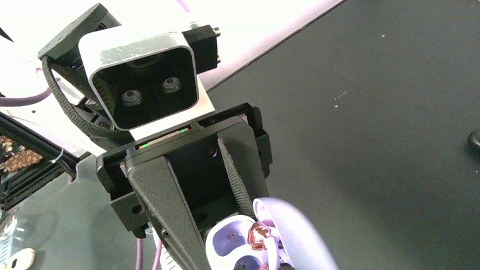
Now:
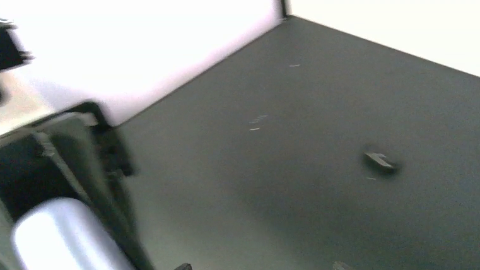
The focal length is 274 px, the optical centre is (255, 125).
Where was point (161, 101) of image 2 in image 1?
[239, 72]
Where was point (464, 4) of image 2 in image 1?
out of view
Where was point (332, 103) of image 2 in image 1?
[431, 79]
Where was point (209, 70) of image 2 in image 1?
[288, 40]
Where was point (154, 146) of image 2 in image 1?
hidden
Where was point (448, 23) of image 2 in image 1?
out of view
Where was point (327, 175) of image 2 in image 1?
[422, 161]
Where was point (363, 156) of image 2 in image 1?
[469, 144]
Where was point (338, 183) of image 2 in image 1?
[435, 172]
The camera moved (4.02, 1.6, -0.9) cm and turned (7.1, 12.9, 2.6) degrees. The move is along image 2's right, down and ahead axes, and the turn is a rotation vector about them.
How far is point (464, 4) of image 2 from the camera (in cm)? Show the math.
In image 1: out of view, so can't triangulate
Depth ≈ 51.8 cm
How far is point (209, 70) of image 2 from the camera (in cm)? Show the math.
In image 1: (288, 40)
Lens distortion: small
Without the rotation = (288, 40) rotated by (-7.1, -12.9, -2.6) degrees = (223, 76)
Parallax in x = 223 - 209 = 14 px
Pixels from centre = 223 - 255 = -32 px
Depth = (focal length · move right - pixels from centre · move ahead) / parallax = (274 · 4.02 - (-32) · (-0.9)) / 14 = (1101.48 - 28.8) / 14 = 1072.68 / 14 = 76.6 cm
